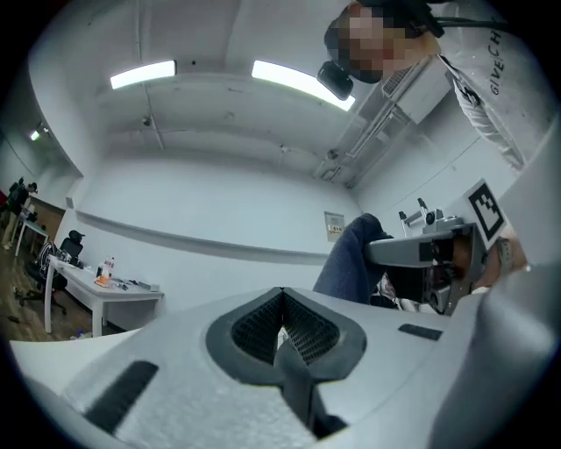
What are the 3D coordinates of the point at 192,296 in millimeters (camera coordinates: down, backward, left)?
(887, -1312, 1076)

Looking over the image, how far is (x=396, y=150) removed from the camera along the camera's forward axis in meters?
1.813

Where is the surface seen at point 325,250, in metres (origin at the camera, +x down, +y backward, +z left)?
(0.423, -2.024, -0.704)

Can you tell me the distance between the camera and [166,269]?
4.366ft

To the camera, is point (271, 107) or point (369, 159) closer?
point (271, 107)

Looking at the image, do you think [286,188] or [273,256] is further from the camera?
[286,188]

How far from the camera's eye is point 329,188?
2.691 meters

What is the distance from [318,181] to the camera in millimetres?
2669

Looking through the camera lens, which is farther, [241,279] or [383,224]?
[383,224]

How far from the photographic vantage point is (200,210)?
1.693m

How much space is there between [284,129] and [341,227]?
2.021 metres

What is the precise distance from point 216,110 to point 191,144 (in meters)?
0.815

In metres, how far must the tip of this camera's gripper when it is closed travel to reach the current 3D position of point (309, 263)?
1.961

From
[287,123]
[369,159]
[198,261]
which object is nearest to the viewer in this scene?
[198,261]

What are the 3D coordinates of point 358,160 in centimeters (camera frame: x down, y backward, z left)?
(-132.5, -241.2, -161.5)

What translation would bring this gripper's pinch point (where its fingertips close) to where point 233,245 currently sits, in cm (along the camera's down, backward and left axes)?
(22.7, -156.2, 63.3)

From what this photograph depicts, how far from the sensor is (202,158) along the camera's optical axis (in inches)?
81.72

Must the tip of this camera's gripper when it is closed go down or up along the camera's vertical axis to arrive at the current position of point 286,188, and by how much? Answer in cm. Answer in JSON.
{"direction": "up", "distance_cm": 69.1}

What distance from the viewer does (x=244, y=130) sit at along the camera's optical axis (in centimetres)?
199.0

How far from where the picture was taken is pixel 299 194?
2348 millimetres

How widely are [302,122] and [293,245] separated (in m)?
2.006

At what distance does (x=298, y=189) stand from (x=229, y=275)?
5.967ft

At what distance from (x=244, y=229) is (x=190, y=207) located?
2.771 ft

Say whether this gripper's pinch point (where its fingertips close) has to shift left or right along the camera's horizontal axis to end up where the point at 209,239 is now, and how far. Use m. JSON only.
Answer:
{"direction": "left", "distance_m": 0.927}

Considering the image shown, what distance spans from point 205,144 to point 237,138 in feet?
2.092

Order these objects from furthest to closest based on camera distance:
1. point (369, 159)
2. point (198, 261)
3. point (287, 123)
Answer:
point (369, 159) → point (287, 123) → point (198, 261)

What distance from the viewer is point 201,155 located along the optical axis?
208.8 cm
